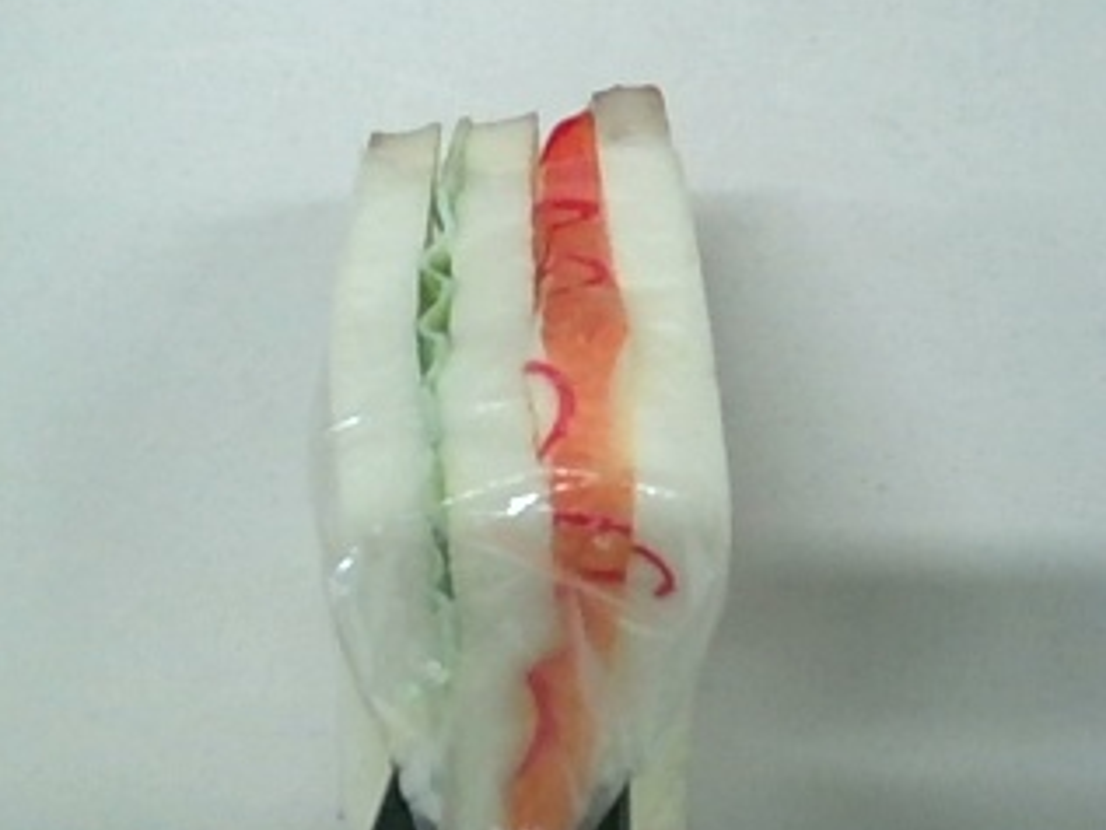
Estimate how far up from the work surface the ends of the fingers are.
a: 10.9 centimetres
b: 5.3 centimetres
a

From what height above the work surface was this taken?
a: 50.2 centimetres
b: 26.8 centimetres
b

